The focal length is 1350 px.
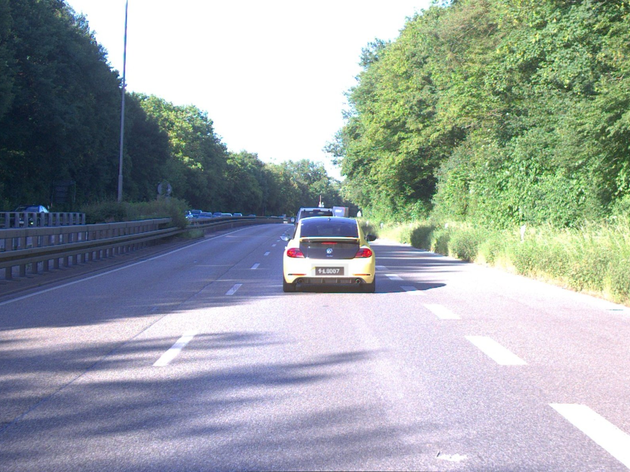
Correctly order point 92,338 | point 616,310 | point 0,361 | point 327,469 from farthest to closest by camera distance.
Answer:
point 616,310
point 92,338
point 0,361
point 327,469

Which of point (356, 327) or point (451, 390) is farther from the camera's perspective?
point (356, 327)

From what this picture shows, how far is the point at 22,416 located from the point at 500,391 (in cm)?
404

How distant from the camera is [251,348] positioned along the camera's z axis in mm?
15361

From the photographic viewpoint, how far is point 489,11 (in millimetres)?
55256

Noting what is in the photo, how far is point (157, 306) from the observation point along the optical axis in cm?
2183

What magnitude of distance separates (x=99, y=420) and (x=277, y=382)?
259 centimetres

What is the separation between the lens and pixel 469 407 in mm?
10666

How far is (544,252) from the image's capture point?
3270cm

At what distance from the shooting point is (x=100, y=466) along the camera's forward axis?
8.33m

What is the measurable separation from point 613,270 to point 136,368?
14033 mm

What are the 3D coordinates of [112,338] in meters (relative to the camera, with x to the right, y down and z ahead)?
(-2.46, 1.24, 16.46)

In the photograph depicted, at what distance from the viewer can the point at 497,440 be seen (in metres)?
9.20

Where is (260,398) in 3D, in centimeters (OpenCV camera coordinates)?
(-45, 134, 1117)

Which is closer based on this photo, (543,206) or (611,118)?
(611,118)

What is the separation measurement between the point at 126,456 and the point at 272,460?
0.92 meters

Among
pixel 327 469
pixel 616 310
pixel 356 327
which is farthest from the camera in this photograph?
pixel 616 310

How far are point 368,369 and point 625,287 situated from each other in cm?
1128

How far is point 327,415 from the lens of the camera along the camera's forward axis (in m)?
10.4

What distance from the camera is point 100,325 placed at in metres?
18.4

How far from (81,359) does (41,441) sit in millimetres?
4956

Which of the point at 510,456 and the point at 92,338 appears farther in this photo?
the point at 92,338

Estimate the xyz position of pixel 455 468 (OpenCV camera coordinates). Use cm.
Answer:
(85, 141, 820)
